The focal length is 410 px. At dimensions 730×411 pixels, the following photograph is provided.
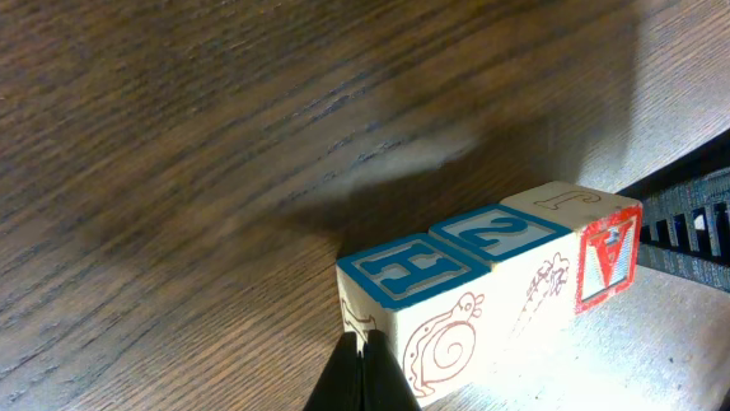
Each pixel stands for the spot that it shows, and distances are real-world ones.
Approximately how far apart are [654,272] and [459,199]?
0.140m

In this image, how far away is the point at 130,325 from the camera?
0.308ft

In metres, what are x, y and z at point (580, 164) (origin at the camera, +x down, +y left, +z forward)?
(-0.015, -0.080, 0.153)

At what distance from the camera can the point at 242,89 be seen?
0.303ft

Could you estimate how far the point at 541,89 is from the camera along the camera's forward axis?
0.440ft

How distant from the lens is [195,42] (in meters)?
0.086

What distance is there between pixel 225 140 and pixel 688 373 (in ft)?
1.032

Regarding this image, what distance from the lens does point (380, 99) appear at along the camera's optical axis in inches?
4.27

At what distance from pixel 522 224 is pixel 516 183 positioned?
0.025m

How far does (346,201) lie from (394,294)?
30mm

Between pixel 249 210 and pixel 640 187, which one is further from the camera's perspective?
pixel 640 187

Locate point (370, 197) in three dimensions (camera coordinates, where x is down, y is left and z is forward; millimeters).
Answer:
(-2, -2, 115)

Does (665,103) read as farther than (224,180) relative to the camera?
Yes

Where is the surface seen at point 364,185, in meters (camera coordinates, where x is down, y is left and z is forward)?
(-0.006, 0.000, 0.113)

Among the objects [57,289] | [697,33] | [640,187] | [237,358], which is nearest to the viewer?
[57,289]

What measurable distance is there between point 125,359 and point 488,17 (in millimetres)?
130

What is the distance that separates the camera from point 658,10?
0.151m

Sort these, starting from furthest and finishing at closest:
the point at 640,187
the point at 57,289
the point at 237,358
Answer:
the point at 640,187 → the point at 237,358 → the point at 57,289

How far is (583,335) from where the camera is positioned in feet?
0.612

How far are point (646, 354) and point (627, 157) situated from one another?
4.96 inches

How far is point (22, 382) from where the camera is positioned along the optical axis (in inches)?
3.41

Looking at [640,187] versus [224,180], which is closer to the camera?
[224,180]

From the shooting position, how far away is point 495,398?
0.546ft
